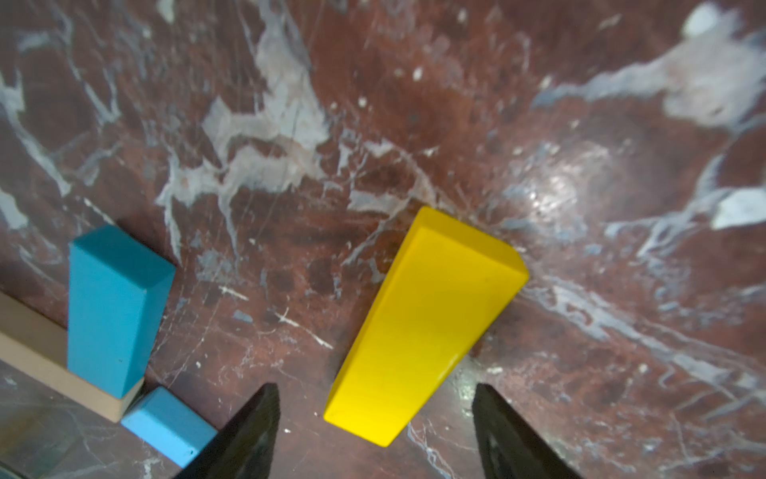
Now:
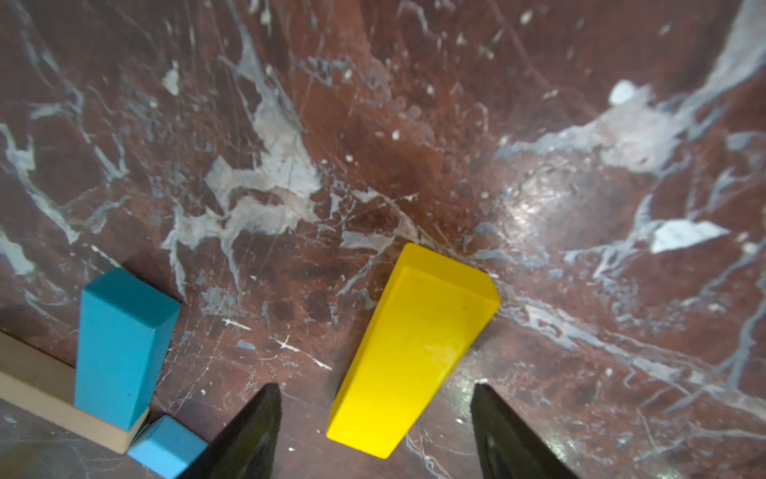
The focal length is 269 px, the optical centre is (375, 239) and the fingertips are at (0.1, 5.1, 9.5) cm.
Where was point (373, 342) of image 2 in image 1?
[378, 320]
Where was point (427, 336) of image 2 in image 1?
[438, 316]
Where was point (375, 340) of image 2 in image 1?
[380, 318]
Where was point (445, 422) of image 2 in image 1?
[452, 412]
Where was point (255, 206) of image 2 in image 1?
[256, 159]
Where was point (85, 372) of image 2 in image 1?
[77, 334]
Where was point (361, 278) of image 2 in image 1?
[368, 247]
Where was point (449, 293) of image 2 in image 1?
[470, 264]
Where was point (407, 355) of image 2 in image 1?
[416, 334]
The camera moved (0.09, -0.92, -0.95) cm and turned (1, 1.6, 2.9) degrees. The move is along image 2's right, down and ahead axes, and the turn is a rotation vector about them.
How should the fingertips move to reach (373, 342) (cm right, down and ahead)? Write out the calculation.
Match in image 1: (378, 320)
Lens distortion: small, but non-square pixels can throw off triangulation
Depth ≈ 8.9 cm
Right of the camera ≈ -0.1 cm
Down from the camera ≈ 3.2 cm
From the fingertips = (right, down, depth) − fingertips = (-0.1, 3.2, 8.9) − (0.1, 5.1, 9.5) = (-0.2, -1.9, -0.6) cm
If I closed now, would that point be between the fingertips? no
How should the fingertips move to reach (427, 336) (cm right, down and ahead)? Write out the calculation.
Match in image 1: (438, 316)
Lens distortion: small, but non-square pixels can throw off triangulation
Depth ≈ 8.5 cm
Right of the camera ≈ 1.6 cm
Down from the camera ≈ 2.9 cm
From the fingertips = (right, down, depth) − fingertips = (1.6, 2.9, 8.5) − (0.1, 5.1, 9.5) = (1.5, -2.2, -1.0) cm
If I closed now, would that point be between the fingertips? no
